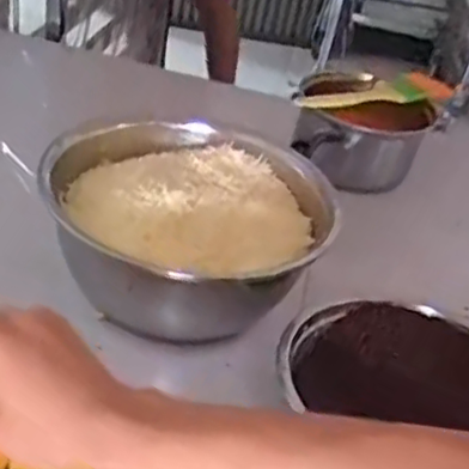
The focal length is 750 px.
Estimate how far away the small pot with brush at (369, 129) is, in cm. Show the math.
Edge pixels: (297, 101), (447, 101)
Physical size across the view ≈ 17.9 cm
Size in pixels = 447 − 297 = 150 px
Distance from the camera = focal length × physical size / size in pixels = 750 × 17.9 / 150 = 89.5 cm
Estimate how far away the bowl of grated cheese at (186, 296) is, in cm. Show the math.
Edge pixels: (49, 213), (339, 215)
Physical size across the view ≈ 25.7 cm
Size in pixels = √((339 − 49)² + (215 − 213)²) = 290 px
Distance from the camera = focal length × physical size / size in pixels = 750 × 25.7 / 290 = 66.5 cm
